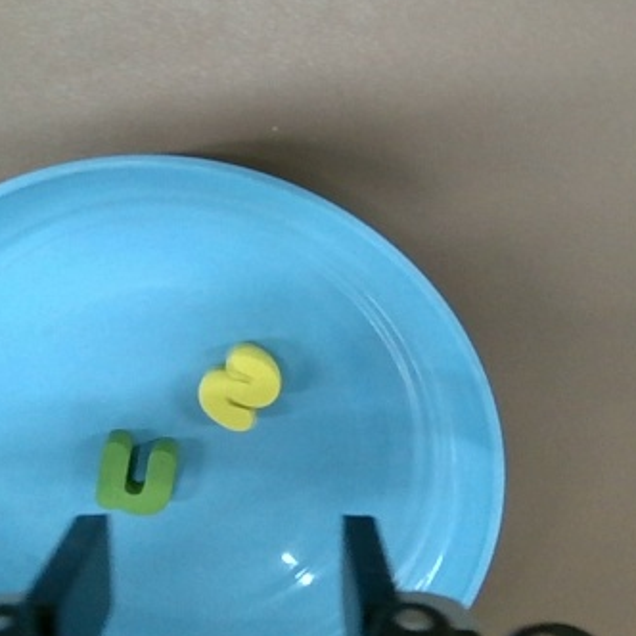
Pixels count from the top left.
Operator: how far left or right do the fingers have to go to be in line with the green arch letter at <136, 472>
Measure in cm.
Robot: Approximately 3.1 centimetres to the left.
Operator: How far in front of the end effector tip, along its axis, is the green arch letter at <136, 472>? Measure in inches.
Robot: About 2.6 inches.
